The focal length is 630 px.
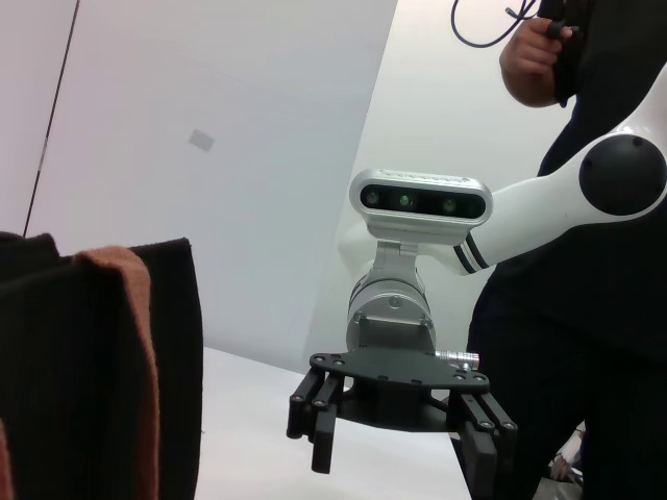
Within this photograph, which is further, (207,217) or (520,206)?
(207,217)

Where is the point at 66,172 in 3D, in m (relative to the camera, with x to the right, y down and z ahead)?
(-0.343, -0.106, 0.843)

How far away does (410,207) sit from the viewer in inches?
15.36

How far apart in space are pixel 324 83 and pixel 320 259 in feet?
0.776

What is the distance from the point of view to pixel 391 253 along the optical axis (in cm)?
43.6

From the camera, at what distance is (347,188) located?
862mm

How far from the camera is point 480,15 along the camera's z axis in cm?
167.2

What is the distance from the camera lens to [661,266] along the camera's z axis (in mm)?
759

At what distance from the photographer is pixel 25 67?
762mm

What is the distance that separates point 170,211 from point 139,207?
0.041 m

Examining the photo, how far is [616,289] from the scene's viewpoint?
2.577ft

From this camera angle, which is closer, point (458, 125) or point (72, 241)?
point (72, 241)

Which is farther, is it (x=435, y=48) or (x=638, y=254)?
(x=435, y=48)

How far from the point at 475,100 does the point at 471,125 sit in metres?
0.065

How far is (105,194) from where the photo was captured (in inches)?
33.48

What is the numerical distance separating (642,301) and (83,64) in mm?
760

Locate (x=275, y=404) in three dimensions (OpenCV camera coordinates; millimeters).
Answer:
(-57, 171, 713)

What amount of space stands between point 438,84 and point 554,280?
0.965m

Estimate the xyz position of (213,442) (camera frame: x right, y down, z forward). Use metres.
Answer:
(-0.103, 0.172, 0.578)

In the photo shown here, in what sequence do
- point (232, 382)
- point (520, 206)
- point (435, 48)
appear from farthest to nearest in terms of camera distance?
point (435, 48)
point (232, 382)
point (520, 206)

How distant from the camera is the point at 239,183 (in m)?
0.857

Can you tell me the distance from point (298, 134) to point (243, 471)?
0.466 m

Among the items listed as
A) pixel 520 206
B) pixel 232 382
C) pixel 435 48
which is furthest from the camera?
pixel 435 48
